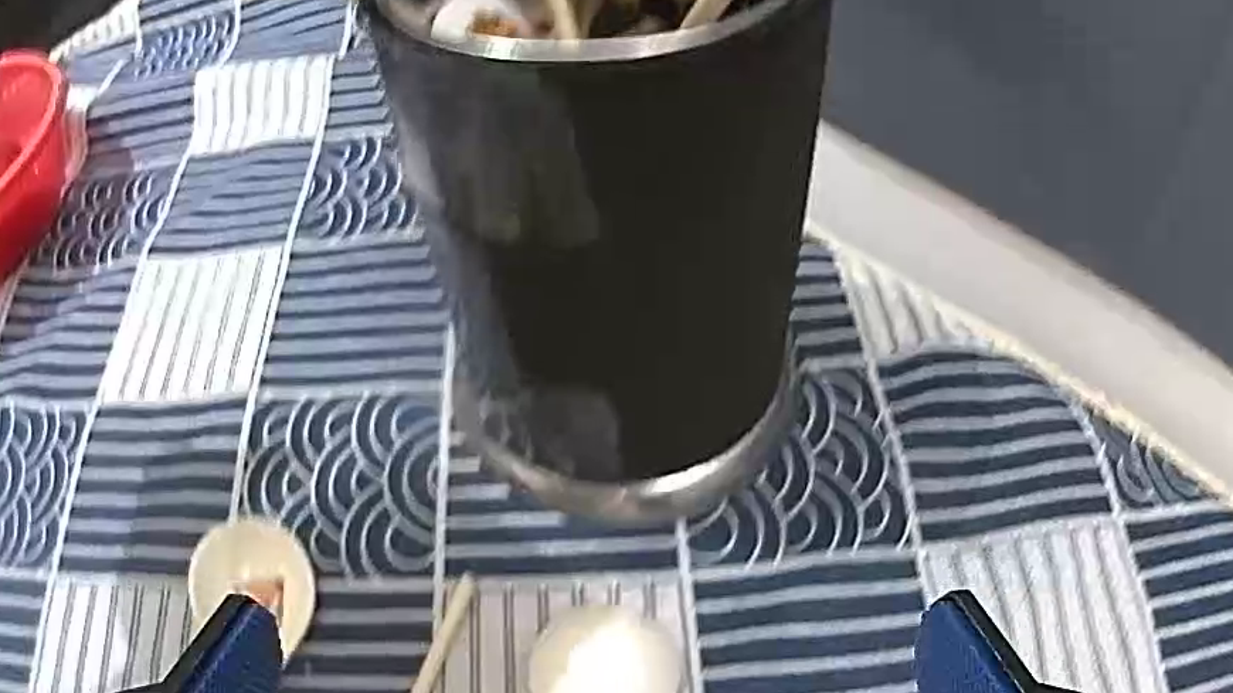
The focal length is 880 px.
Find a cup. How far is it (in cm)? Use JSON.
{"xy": [608, 196], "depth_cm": 16.9}
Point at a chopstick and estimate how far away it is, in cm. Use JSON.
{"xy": [459, 600], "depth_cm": 25.1}
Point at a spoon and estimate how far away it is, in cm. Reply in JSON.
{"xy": [601, 669], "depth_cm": 23.5}
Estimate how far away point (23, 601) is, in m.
0.257
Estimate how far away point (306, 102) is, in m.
0.404
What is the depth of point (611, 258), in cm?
18.3
